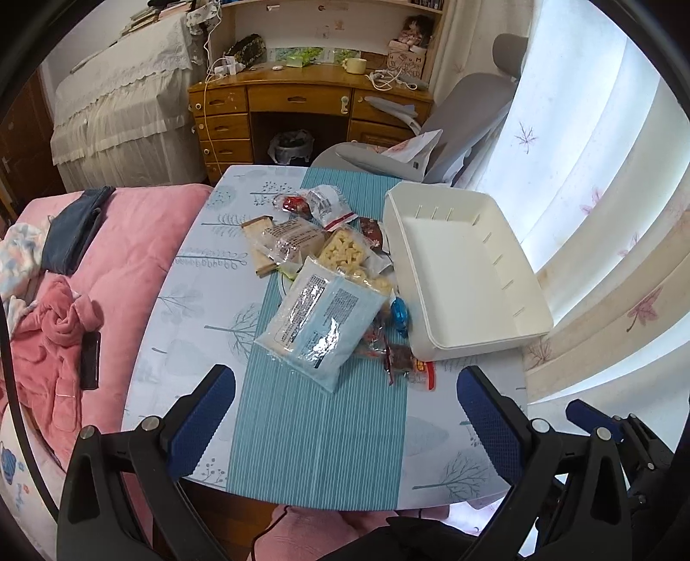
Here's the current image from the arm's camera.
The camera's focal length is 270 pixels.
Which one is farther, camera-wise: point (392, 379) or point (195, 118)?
point (195, 118)
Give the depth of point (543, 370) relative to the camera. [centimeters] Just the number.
33.8
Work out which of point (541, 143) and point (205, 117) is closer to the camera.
point (541, 143)
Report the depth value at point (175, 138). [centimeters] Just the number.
106.7
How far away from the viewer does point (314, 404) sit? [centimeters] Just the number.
34.1
